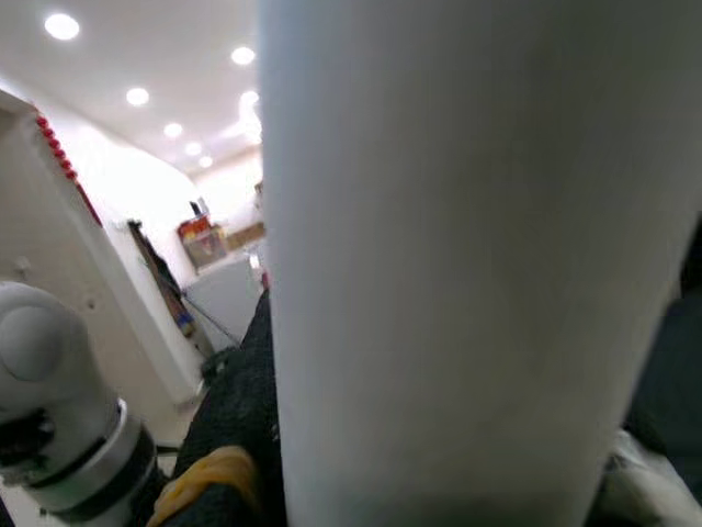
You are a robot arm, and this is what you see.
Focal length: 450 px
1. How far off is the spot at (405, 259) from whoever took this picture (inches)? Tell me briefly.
The camera is 2.0 in from the spot at (405, 259).
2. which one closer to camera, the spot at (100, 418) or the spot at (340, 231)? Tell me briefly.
The spot at (340, 231) is closer to the camera.
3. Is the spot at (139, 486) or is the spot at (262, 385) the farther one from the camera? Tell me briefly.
The spot at (139, 486).
